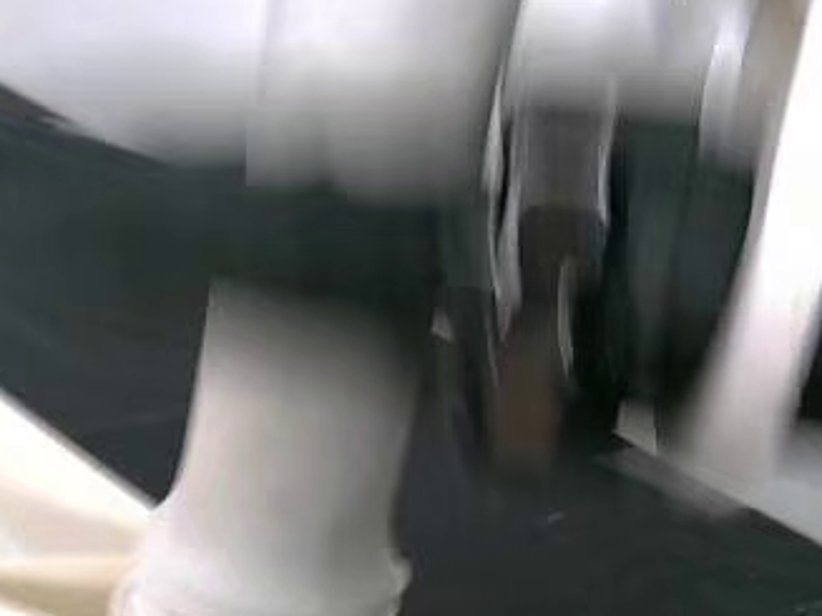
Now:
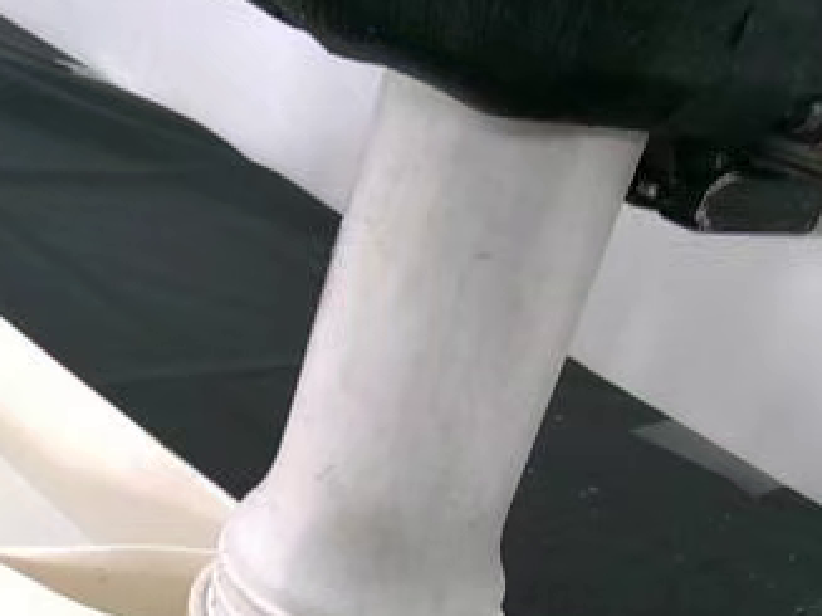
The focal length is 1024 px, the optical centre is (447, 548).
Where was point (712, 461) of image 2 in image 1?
[669, 474]
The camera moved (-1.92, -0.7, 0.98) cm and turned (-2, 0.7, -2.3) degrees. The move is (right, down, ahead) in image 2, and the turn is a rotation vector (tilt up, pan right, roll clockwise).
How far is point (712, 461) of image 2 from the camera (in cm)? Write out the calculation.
In image 1: (669, 474)
Lens distortion: small
Without the rotation = (669, 474) rotated by (2, -0.7, 2.3) degrees = (660, 447)
Disparity in x = 660 - 712 = -52 px
Pixels from centre = 660 - 447 = 213 px
Depth = (focal length * move right - pixels from centre * move ahead) / disparity = (1024 * (-1.92) - 213 * 0.98) / (-52) = (-1966.08 - 208.74) / (-52) = -2174.82 / (-52) = 41.8 cm
